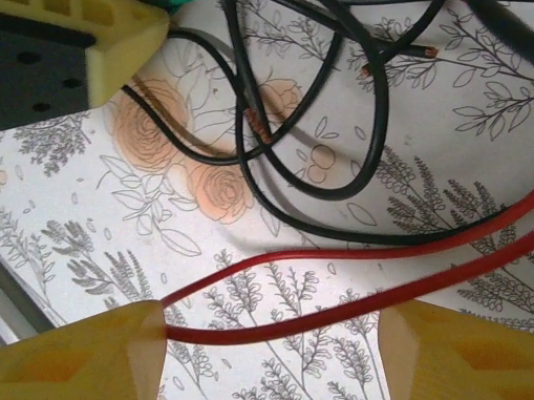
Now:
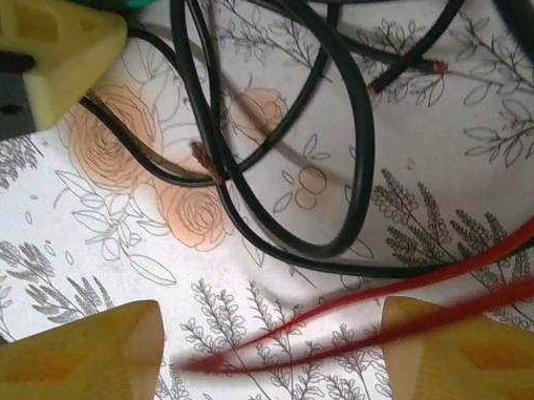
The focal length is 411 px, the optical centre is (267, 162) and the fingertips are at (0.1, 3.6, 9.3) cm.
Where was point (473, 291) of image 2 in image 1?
[466, 256]
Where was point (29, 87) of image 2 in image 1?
[89, 61]
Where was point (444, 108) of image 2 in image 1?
[436, 90]
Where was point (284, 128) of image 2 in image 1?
[299, 112]
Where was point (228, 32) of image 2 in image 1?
[252, 31]
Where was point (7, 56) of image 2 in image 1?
[74, 33]
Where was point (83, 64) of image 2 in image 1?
[133, 46]
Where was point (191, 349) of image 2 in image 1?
[212, 315]
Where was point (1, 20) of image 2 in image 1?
[71, 6]
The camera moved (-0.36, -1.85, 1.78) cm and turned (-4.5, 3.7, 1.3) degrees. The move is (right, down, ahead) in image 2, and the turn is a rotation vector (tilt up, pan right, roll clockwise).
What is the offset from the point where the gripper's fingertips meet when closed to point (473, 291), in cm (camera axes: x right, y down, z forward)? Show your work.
Same point in image 1: (466, 256)
Lens distortion: small
With the camera's turn undone = (466, 256) rotated by (4.5, -3.7, -1.3) degrees = (433, 216)
Parallax in y = 216 - 291 = -75 px
Pixels from centre = 216 - 162 = 54 px
Depth = (focal length * move down - pixels from centre * move ahead) / parallax = (411 * (-1.85) - 54 * 1.78) / (-75) = (-760.35 - 96.12) / (-75) = -856.47 / (-75) = 11.4 cm
Right of the camera = (x - centre x) * depth / focal length = (473 - 267) * 11.4 / 411 = 5.7 cm
Down from the camera = (y - centre y) * depth / focal length = (291 - 162) * 11.4 / 411 = 3.6 cm
Offset = (right, down, depth) - fingertips = (5.7, 3.6, 11.4) - (0.1, 3.6, 9.3) = (5.6, 0.0, 2.1) cm
Between the fingers? no
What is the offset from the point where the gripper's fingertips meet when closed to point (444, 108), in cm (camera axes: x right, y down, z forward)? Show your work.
Same point in image 1: (436, 90)
Lens distortion: small
With the camera's turn undone = (436, 90) rotated by (4.5, -3.7, -1.3) degrees = (406, 55)
Parallax in y = 55 - 108 = -53 px
Pixels from centre = 55 - 162 = -107 px
Depth = (focal length * move down - pixels from centre * move ahead) / parallax = (411 * (-1.85) - (-107) * 1.78) / (-53) = (-760.35 - (-190.46)) / (-53) = -569.89 / (-53) = 10.8 cm
Right of the camera = (x - centre x) * depth / focal length = (444 - 267) * 10.8 / 411 = 4.7 cm
Down from the camera = (y - centre y) * depth / focal length = (108 - 162) * 10.8 / 411 = -1.4 cm
Offset = (right, down, depth) - fingertips = (4.7, -1.4, 10.8) - (0.1, 3.6, 9.3) = (4.6, -5.0, 1.5) cm
Between the fingers? no
